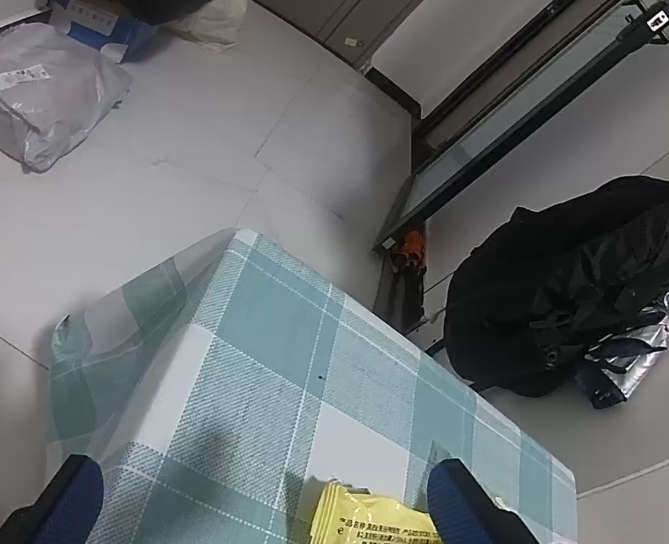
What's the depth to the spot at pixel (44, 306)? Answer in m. 0.57 metres.
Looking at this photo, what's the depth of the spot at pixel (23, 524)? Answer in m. 0.06 metres.
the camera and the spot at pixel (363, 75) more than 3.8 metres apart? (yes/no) No.
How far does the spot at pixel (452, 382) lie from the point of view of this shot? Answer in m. 0.34 metres.
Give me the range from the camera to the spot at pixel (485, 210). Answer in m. 1.10 metres.
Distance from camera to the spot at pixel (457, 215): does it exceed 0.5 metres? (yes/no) Yes.
